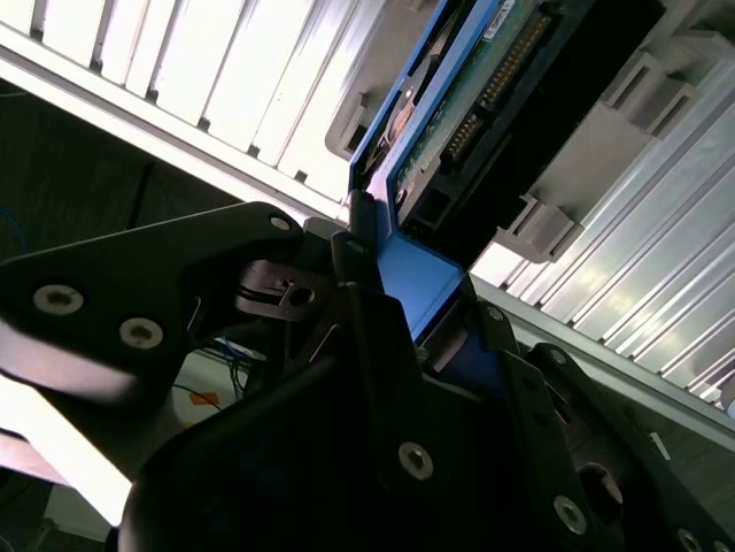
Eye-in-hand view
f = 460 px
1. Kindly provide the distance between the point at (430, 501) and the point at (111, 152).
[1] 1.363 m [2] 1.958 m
[1]
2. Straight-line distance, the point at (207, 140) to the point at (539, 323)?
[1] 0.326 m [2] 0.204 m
[1]
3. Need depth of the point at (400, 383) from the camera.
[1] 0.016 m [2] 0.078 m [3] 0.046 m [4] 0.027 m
[2]
